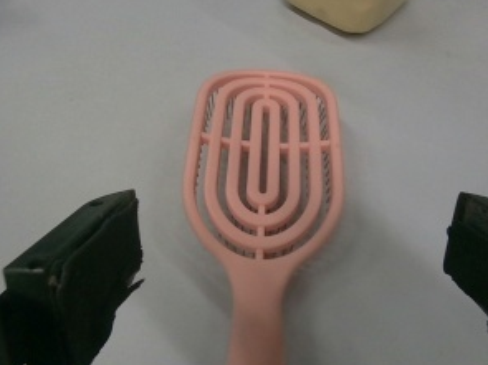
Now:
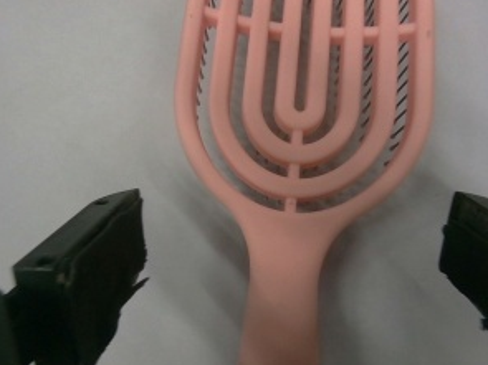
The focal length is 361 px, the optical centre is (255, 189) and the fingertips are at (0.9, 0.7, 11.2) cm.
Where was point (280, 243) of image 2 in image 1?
[253, 280]
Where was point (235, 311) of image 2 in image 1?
[222, 338]
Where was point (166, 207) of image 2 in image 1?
[170, 268]
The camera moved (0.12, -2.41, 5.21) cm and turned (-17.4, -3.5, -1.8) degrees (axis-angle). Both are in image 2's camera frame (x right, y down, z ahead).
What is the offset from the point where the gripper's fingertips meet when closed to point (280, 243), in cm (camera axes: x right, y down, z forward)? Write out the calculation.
Match in image 1: (253, 280)
Lens distortion: small
Without the rotation = (253, 280) rotated by (17.4, 3.5, 1.8) degrees = (274, 169)
Parallax in y = 169 − 243 = -74 px
Pixels from centre = 169 − 189 = -20 px
Depth = (focal length × move down − pixels from centre × move ahead) / parallax = (361 × (-2.41) − (-20) × 5.21) / (-74) = (-870.01 − (-104.2)) / (-74) = -765.81 / (-74) = 10.3 cm
Right of the camera = (x − centre x) × depth / focal length = (280 − 255) × 10.3 / 361 = 0.7 cm
Down from the camera = (y − centre y) × depth / focal length = (243 − 189) × 10.3 / 361 = 1.5 cm
From the fingertips = (right, down, depth) − fingertips = (0.7, 1.5, 10.3) − (0.9, 0.7, 11.2) = (-0.2, 0.8, -0.9) cm
Between the fingers? yes
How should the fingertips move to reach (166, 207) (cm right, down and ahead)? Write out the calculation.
Match in image 1: (170, 268)
Lens distortion: small
Without the rotation = (170, 268) rotated by (17.4, 3.5, 1.8) degrees = (194, 154)
Parallax in y = 154 − 207 = -53 px
Pixels from centre = 154 − 189 = -35 px
Depth = (focal length × move down − pixels from centre × move ahead) / parallax = (361 × (-2.41) − (-35) × 5.21) / (-53) = (-870.01 − (-182.35)) / (-53) = -687.66 / (-53) = 13.0 cm
Right of the camera = (x − centre x) × depth / focal length = (166 − 255) × 13.0 / 361 = -3.2 cm
Down from the camera = (y − centre y) × depth / focal length = (207 − 189) × 13.0 / 361 = 0.6 cm
From the fingertips = (right, down, depth) − fingertips = (-3.2, 0.6, 13.0) − (0.9, 0.7, 11.2) = (-4.1, -0.1, 1.8) cm
Between the fingers? no
